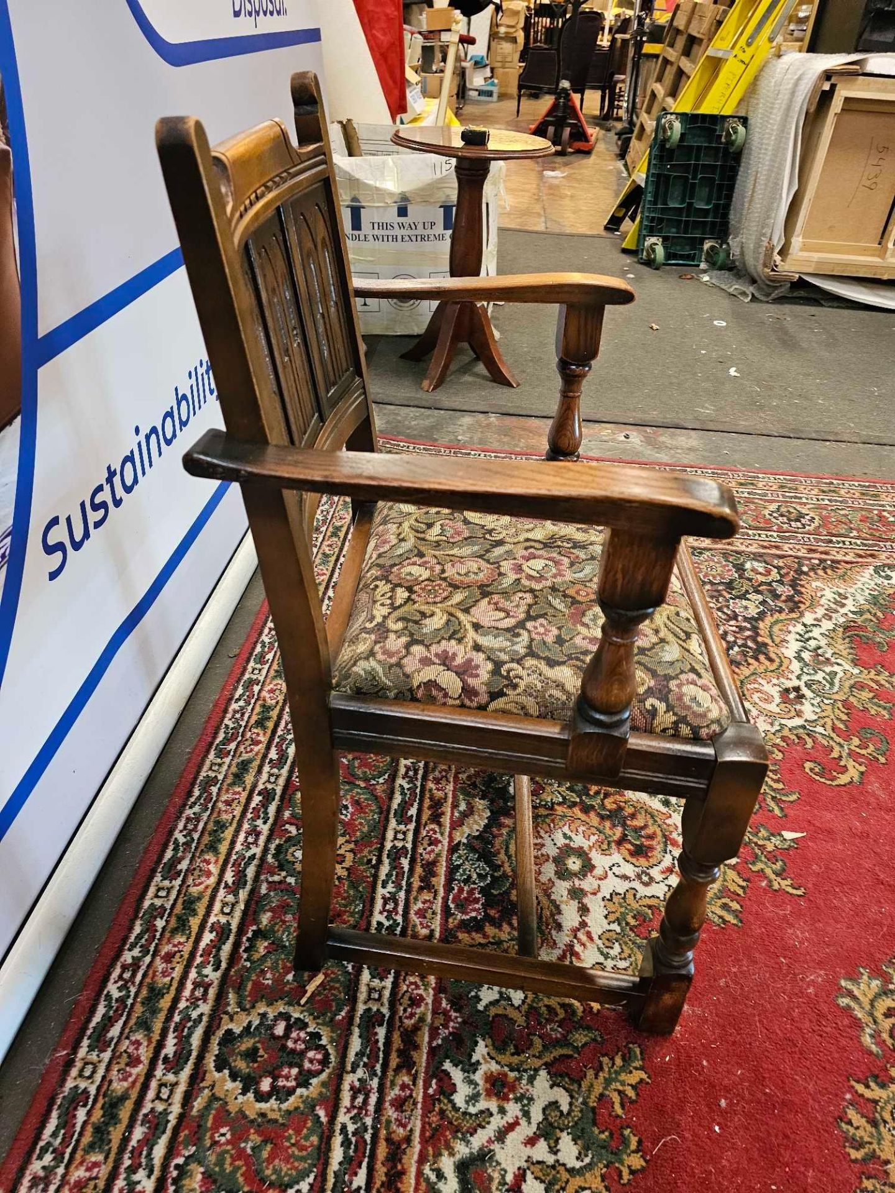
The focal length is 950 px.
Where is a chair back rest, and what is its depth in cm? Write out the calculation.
Location: (272, 278)
Edge pixels: (240, 135), (315, 507)
Size in pixels = sqrt((315 - 240)**2 + (507 - 135)**2) = 379 px
Real size ~ 37.0 cm
Distance = focal length * real size / size in pixels = 950 * 37.0 / 379 = 92.7 cm
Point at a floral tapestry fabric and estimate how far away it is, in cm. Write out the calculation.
Location: (509, 622)
Edge pixels: (359, 582), (714, 683)
Size in pixels = sqrt((714 - 359)**2 + (683 - 582)**2) = 369 px
Real size ~ 39.8 cm
Distance = focal length * real size / size in pixels = 950 * 39.8 / 369 = 102.5 cm
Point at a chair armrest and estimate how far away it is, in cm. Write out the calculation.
Location: (485, 483)
Edge pixels: (184, 460), (738, 517)
Size in pixels = sqrt((738 - 184)**2 + (517 - 460)**2) = 557 px
Real size ~ 47.6 cm
Distance = focal length * real size / size in pixels = 950 * 47.6 / 557 = 81.2 cm
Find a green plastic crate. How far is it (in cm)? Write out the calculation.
Location: (690, 189)
Edge pixels: (674, 264), (705, 112)
Size in pixels = sqrt((705 - 674)**2 + (264 - 112)**2) = 155 px
Real size ~ 61.6 cm
Distance = focal length * real size / size in pixels = 950 * 61.6 / 155 = 377.5 cm
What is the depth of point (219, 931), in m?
1.228
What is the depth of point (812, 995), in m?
1.184
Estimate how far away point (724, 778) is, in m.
0.921
